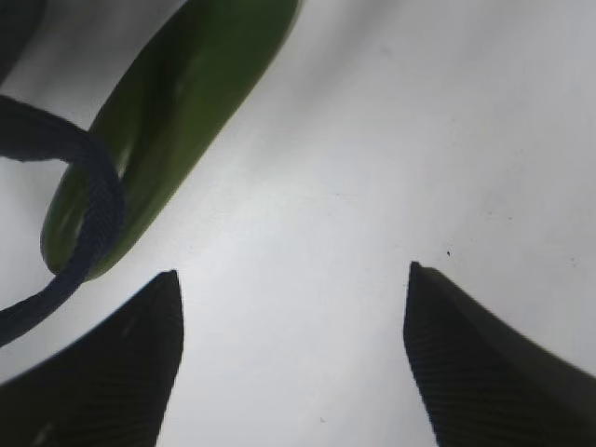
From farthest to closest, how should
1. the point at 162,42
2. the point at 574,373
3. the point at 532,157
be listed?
1. the point at 532,157
2. the point at 162,42
3. the point at 574,373

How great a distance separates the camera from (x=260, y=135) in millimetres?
239

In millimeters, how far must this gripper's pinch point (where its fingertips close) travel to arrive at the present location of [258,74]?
126

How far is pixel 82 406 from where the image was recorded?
0.216ft

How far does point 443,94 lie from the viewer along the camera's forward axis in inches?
9.17

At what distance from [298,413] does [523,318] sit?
14.3 centimetres

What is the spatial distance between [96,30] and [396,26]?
0.148 metres

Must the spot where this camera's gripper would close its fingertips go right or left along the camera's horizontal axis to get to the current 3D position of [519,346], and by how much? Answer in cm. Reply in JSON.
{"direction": "right", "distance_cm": 4.0}

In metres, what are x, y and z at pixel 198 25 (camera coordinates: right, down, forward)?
(-0.042, -0.074, 0.189)

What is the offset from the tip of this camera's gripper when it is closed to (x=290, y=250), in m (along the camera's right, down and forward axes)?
(-0.005, -0.001, 0.133)

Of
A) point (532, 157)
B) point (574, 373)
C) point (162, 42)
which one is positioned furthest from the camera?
point (532, 157)

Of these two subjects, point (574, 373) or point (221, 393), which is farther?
point (221, 393)

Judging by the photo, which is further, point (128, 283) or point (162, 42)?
point (128, 283)

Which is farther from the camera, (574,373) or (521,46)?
(521,46)

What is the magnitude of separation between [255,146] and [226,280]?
7.8cm

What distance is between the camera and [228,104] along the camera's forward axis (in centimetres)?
20.8

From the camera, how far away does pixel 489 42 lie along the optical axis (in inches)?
8.93

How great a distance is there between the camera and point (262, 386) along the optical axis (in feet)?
0.902

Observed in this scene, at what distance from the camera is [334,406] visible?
0.909ft

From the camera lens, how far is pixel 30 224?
0.831 feet

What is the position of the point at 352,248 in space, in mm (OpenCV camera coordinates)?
(29, 23, 253)

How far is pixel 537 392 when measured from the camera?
0.223 ft

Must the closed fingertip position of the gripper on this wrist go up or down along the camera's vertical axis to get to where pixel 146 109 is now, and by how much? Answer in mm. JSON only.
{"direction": "up", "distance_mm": 66}

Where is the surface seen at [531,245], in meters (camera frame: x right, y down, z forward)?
(0.126, 0.021, 0.251)

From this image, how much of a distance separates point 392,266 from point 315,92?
0.104m

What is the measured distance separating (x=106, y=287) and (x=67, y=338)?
0.136 ft
